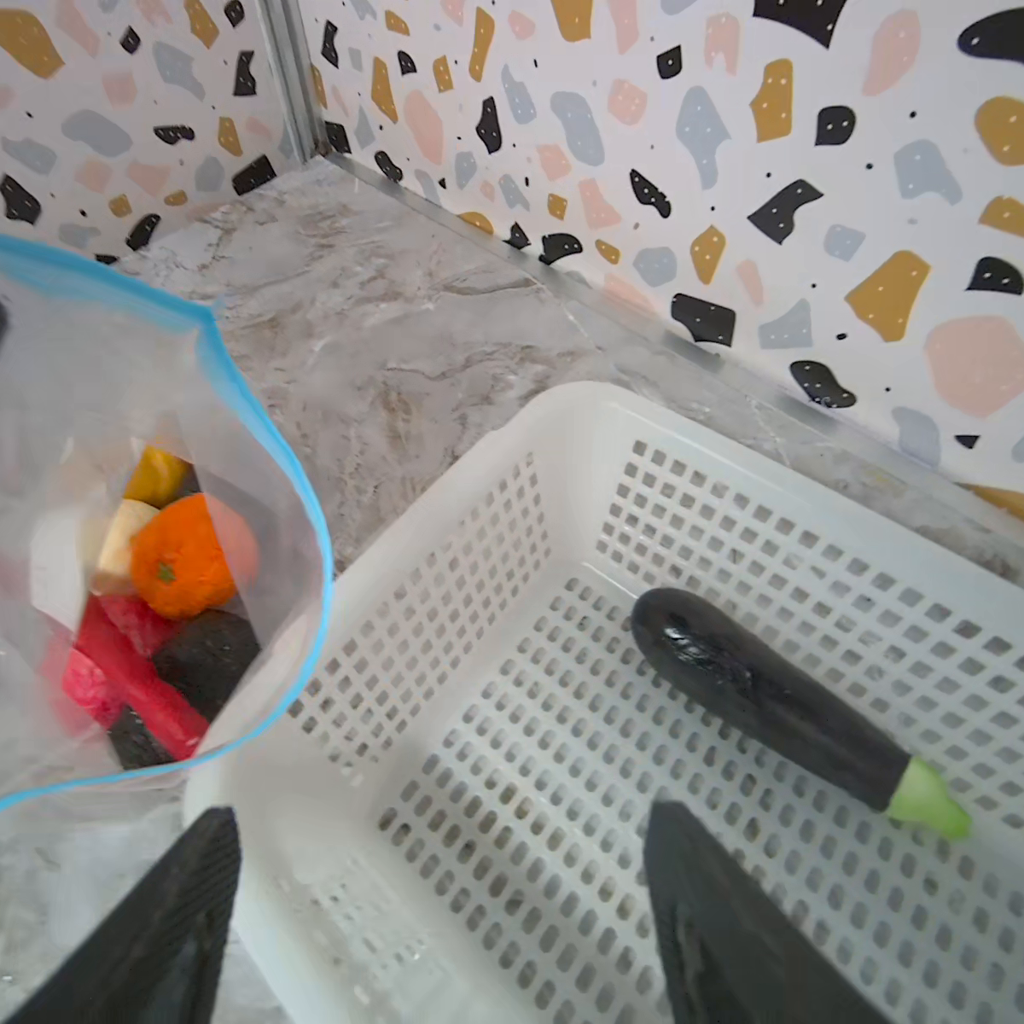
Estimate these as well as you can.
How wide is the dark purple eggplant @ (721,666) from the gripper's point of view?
roughly 0.036 m

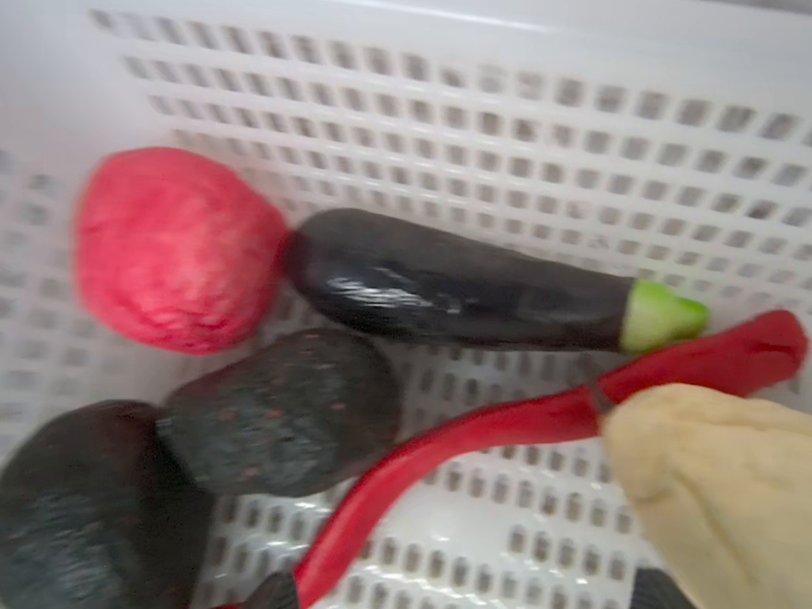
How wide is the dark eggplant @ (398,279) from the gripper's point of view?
roughly 0.034 m

